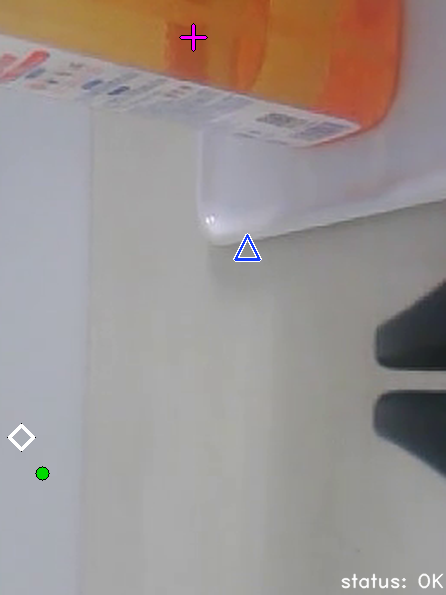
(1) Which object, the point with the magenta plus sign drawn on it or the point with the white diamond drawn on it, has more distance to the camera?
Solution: the point with the white diamond drawn on it
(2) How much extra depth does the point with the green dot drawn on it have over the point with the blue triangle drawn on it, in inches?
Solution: 5.4 inches
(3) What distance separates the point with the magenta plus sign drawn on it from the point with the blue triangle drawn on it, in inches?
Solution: 6.2 inches
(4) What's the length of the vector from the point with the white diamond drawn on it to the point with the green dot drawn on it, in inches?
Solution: 1.3 inches
